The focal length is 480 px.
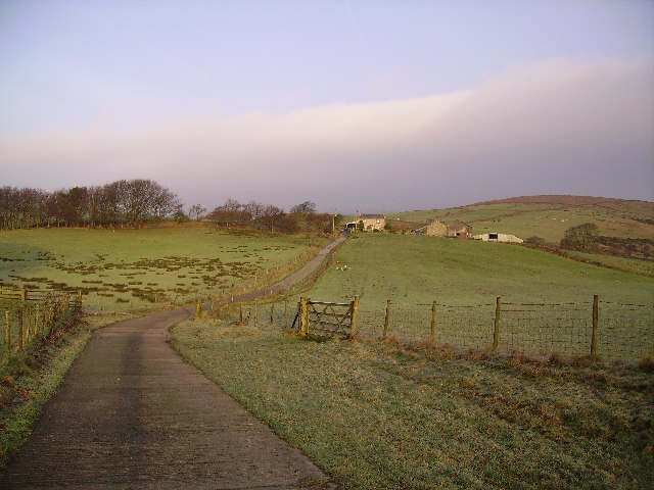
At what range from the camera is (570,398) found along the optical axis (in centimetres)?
874

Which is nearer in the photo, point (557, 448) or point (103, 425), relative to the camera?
point (557, 448)

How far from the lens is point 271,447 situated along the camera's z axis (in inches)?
312

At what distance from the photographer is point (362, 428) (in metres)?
8.77

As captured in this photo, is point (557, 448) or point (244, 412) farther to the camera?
point (244, 412)

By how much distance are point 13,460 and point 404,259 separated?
226 feet

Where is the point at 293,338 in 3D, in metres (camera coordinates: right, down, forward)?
(-1.36, 3.82, 19.61)

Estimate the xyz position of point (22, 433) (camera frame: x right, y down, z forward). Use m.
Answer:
(-5.18, 3.21, 8.18)

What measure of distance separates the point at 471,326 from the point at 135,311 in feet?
84.1

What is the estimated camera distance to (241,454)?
24.8 feet

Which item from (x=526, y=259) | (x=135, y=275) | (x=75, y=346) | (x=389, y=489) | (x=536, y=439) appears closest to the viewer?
(x=389, y=489)

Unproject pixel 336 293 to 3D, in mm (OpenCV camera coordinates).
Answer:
(890, 4448, 43969)

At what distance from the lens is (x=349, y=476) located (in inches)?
268

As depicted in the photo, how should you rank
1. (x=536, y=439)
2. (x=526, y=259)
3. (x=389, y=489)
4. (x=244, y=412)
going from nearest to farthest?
(x=389, y=489), (x=536, y=439), (x=244, y=412), (x=526, y=259)

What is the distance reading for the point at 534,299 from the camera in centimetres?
3888

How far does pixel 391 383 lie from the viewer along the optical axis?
11.7 meters

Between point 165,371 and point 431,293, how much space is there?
115ft

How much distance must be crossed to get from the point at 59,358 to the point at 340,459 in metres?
12.1

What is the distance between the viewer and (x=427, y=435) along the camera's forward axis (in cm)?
832

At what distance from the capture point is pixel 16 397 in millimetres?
10242

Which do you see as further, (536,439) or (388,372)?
(388,372)

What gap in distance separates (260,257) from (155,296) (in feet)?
109

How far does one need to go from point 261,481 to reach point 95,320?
27.8m
